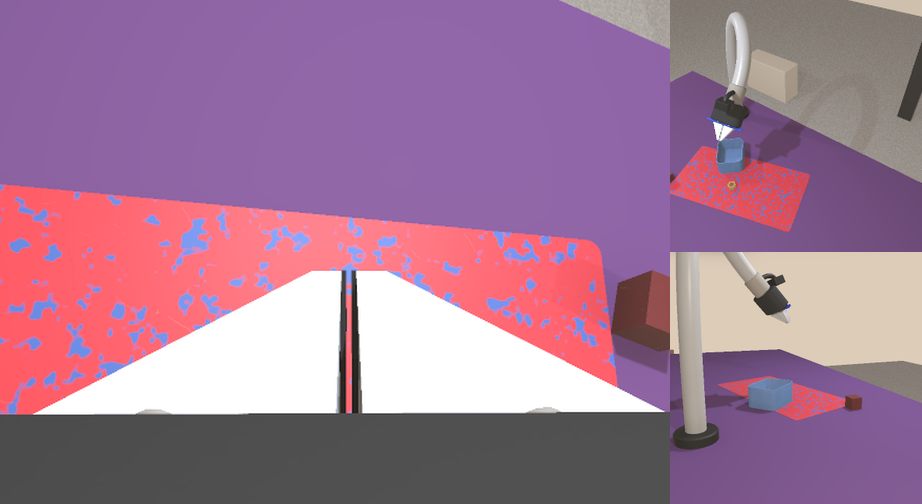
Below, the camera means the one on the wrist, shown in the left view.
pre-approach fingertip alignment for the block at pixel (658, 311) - 17.4 cm to the right / 12.8 cm down
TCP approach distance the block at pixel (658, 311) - 20.0 cm
